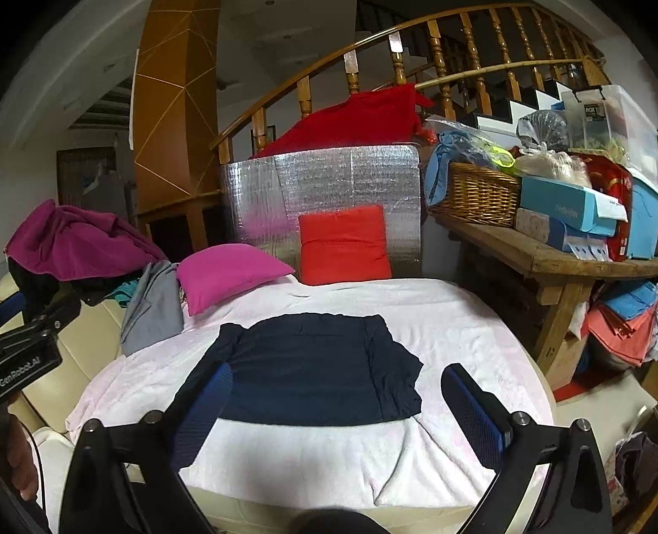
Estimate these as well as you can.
Is the surface at (x=222, y=102) further back in the scene than the surface at (x=212, y=294)?
(A) Yes
(B) No
Answer: (A)
How distant is the surface at (x=222, y=102) from the surface at (x=484, y=131)?
(A) 214.4 centimetres
(B) 430.7 centimetres
Answer: (B)
quick q: the surface at (x=304, y=163) farther from cam than the surface at (x=235, y=102)?
(A) Yes
(B) No
Answer: (B)
When you look at this picture and think about how far things are from the camera, which would you say is nearer, the surface at (x=484, y=131) or the surface at (x=274, y=297)?
(A) the surface at (x=274, y=297)
(B) the surface at (x=484, y=131)
Answer: (A)
What's the depth to the surface at (x=316, y=216)?
(A) 464.5 centimetres
(B) 238.9 centimetres
(C) 122.9 centimetres
(D) 903.1 centimetres
Answer: (C)
